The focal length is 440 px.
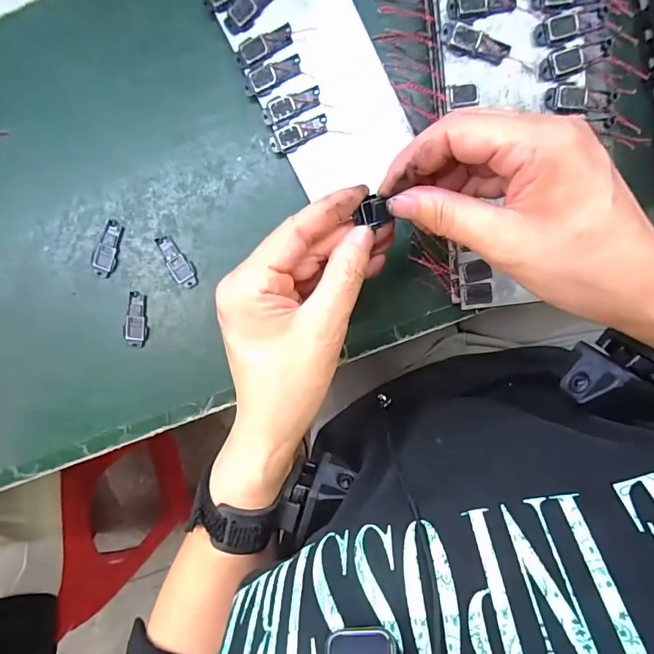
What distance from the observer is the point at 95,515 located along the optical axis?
1.040m

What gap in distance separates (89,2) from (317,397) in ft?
0.983

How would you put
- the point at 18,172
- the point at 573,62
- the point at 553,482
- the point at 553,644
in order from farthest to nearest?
1. the point at 18,172
2. the point at 573,62
3. the point at 553,482
4. the point at 553,644

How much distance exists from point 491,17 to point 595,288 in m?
0.179

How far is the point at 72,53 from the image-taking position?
0.298 meters

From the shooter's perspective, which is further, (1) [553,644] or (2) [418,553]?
(2) [418,553]

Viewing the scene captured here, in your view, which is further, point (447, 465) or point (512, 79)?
point (512, 79)

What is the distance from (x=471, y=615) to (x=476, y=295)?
0.174 meters

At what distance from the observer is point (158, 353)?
12.75 inches

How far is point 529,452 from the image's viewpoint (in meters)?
0.221

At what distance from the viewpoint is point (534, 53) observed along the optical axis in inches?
10.12

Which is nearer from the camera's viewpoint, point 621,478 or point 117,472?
point 621,478

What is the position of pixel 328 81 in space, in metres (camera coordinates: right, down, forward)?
(0.001, -0.159, 0.288)

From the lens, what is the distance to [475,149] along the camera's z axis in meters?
0.190

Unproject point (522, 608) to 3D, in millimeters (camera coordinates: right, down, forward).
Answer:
(72, 104, 164)

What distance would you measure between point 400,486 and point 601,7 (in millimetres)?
288

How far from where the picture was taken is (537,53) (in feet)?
0.843

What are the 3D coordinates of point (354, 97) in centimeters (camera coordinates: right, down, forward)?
(1.8, -15.0, 28.9)

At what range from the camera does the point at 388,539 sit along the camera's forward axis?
0.654 ft

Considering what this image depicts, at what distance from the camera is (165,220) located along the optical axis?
1.018ft

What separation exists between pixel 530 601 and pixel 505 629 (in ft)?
0.046

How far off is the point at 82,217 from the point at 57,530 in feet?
1.767

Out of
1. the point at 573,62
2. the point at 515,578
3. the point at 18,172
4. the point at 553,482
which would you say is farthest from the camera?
the point at 18,172
